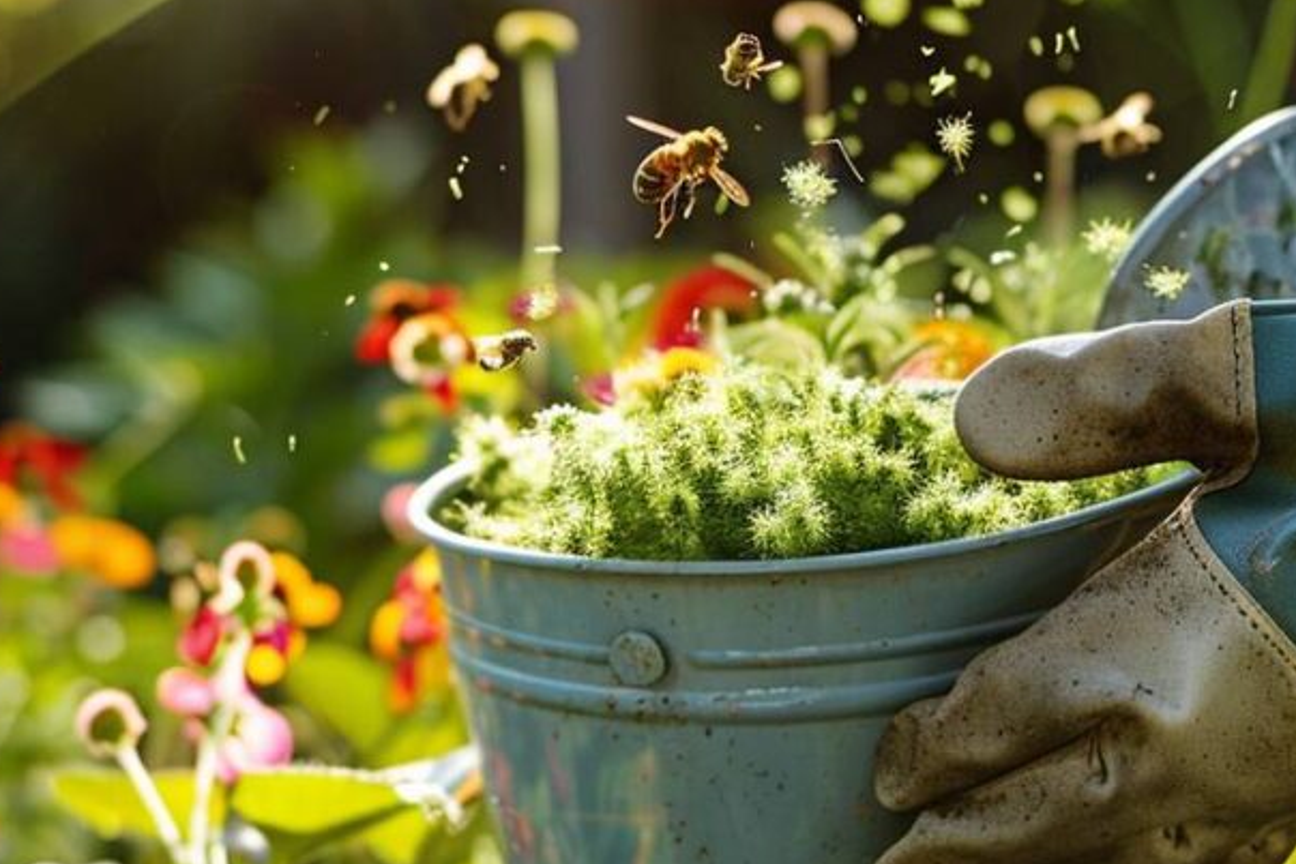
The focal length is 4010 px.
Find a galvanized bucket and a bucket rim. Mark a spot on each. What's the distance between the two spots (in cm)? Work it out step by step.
Galvanized bucket: at (752, 817), depth ≈ 114.5 cm
Bucket rim: at (775, 571), depth ≈ 111.3 cm
Offset in the image plane ≈ 7.2 cm
Depth offset = 114.5 - 111.3 = 3.2 cm
Straight-line distance = √(offset in the image plane² + depth offset²) = √(7.2² + 3.2²) = 7.9 cm
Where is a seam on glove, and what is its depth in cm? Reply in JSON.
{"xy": [1286, 648], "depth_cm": 108.9}
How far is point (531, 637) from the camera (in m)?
1.153
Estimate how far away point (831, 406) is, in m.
1.179
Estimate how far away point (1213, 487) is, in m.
1.120
